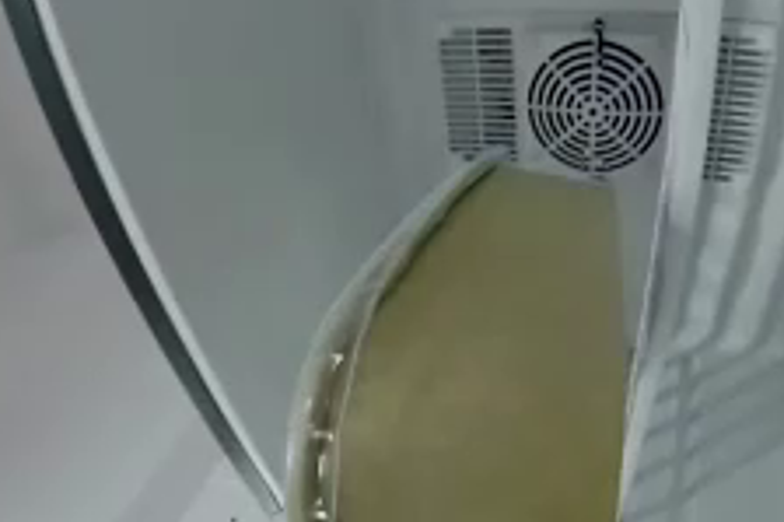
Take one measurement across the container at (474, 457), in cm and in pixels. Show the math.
Actual size ≈ 4.9 cm
Edges: (295, 421), (622, 454)
Apparent size = √((622 − 295)² + (454 − 421)²) = 329 px
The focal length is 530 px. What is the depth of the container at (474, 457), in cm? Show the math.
Depth = focal length × actual size ÷ apparent size = 530 × 4.9 ÷ 329 = 7.9 cm
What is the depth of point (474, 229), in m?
0.09
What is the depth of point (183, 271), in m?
0.20
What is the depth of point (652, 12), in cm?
25.3
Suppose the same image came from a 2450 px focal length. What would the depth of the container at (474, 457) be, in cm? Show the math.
Depth = focal length × actual size ÷ apparent size = 2450 × 4.9 ÷ 329 = 36.5 cm
